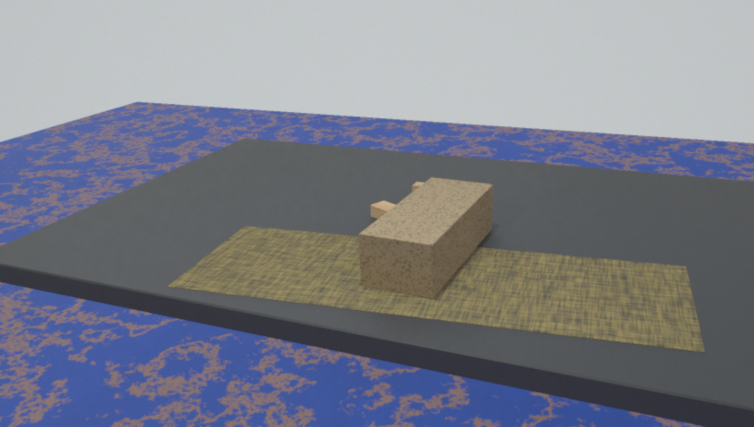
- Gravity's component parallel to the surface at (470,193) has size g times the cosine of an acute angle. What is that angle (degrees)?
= 90
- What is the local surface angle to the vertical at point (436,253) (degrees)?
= 0
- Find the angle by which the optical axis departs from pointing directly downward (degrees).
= 70
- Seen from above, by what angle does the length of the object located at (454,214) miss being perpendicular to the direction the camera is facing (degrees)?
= 65
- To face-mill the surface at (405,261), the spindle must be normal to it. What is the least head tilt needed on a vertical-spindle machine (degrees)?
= 90
